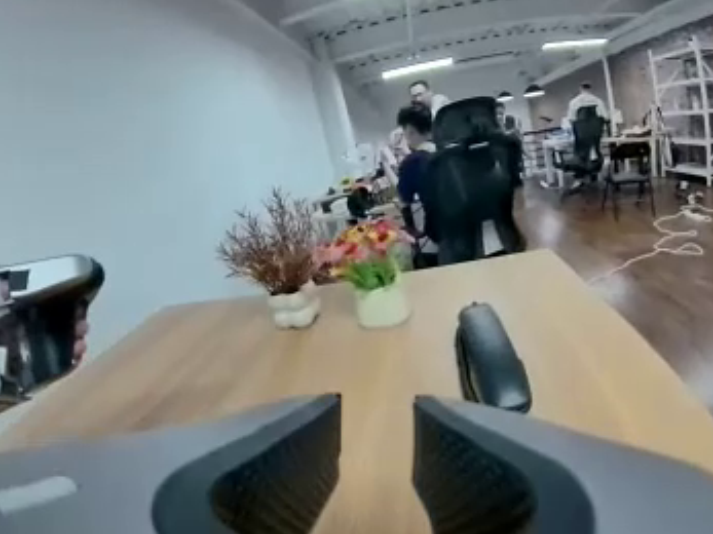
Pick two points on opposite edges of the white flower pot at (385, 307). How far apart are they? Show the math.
Physical span ≈ 9.7 cm
Edge pixels: (355, 313), (407, 300)
Apparent span = √((407 - 355)² + (313 - 300)²) = 54 px
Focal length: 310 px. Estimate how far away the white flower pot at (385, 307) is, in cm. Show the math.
Distance = focal length · physical span / apparent span = 310 · 9.7 / 54 = 55.7 cm
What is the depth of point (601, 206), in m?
3.193
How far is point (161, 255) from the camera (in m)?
1.365
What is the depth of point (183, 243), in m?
1.532
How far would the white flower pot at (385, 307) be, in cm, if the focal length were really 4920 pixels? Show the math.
Distance = focal length · physical span / apparent span = 4920 · 9.7 / 54 = 883.8 cm
